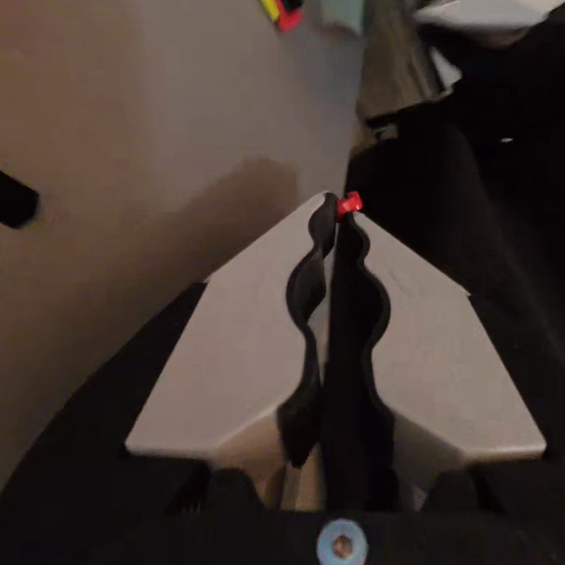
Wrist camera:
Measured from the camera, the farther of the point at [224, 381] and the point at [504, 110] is the point at [504, 110].
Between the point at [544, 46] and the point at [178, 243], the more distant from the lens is the point at [544, 46].
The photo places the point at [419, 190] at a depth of 23.0 cm.
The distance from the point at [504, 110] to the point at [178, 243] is 29.0 cm.
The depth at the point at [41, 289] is 11.2 cm.
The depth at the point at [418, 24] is 14.4 cm.
